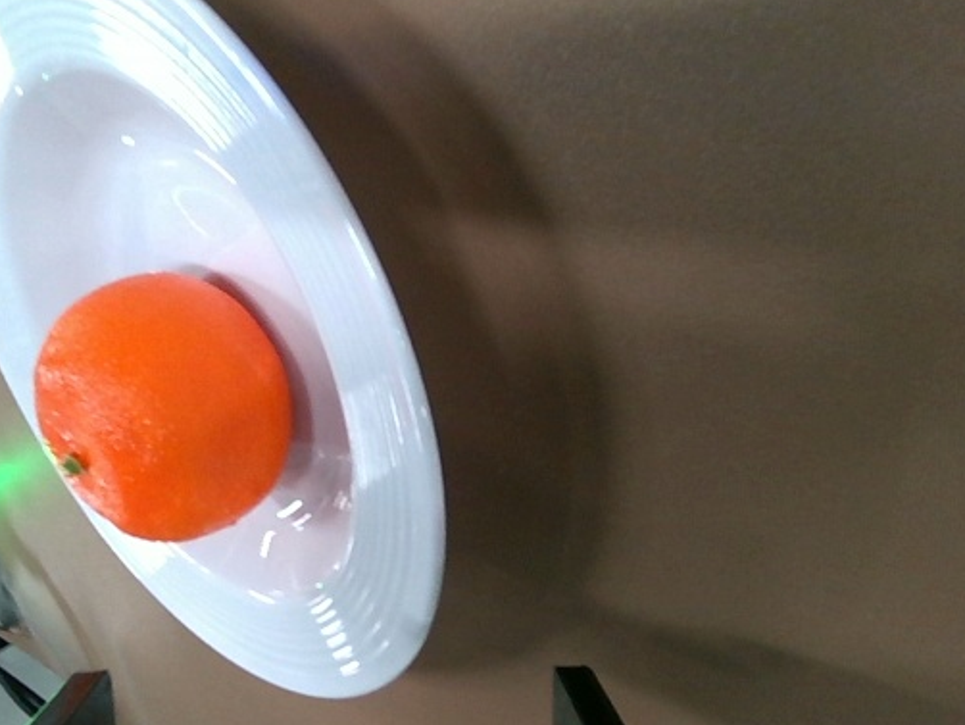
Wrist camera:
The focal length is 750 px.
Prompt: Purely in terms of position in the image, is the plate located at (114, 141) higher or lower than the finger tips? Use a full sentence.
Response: The plate located at (114, 141) is higher in the image.

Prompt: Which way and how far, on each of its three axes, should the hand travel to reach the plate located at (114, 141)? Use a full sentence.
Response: In the tool frame, the plate is offset from the fingertips by 2.5 inches to the left, 5.1 inches up and 2.3 inches forward.

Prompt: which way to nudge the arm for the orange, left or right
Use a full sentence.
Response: To bring the tool in line with the orange, nudge it left.

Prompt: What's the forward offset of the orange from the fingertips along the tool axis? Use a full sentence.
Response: The forward distance from the fingertips along the approach axis to the orange is 1.1 inches.

